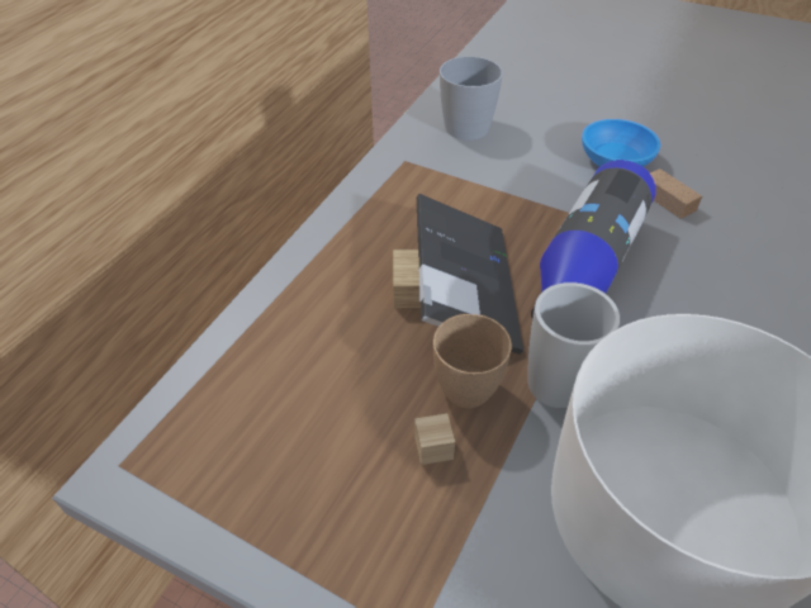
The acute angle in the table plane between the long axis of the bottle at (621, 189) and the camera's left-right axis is 60 deg.
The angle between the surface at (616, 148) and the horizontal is 1 deg.
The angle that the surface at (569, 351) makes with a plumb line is 1 deg.
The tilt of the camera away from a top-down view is 43 deg.
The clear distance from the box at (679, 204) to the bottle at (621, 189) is 3.4 cm.
